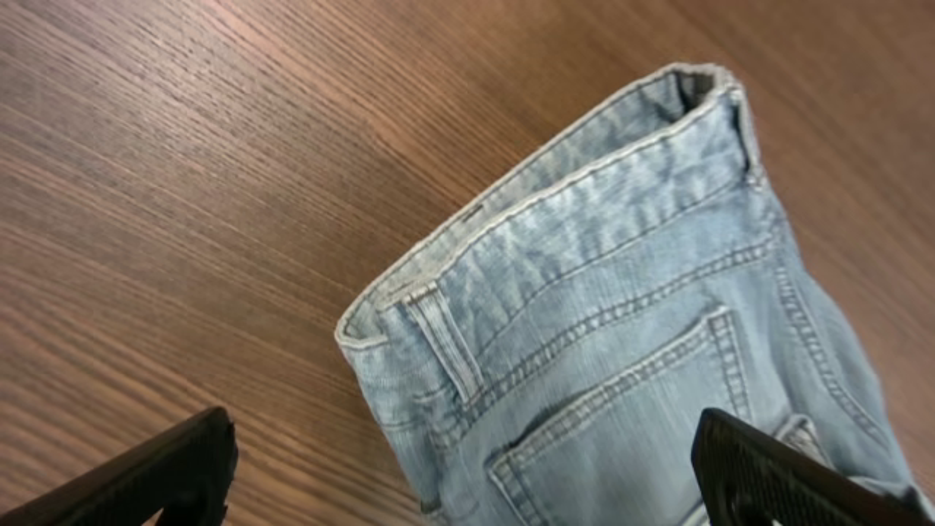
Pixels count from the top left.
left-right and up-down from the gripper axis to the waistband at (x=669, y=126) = right: 3.5 in / up: 1.4 in
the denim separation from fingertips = 5.5 in
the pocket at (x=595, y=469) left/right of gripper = right
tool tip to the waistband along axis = 5.7 in
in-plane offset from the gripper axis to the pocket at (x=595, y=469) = right: 2.4 in / down: 4.5 in
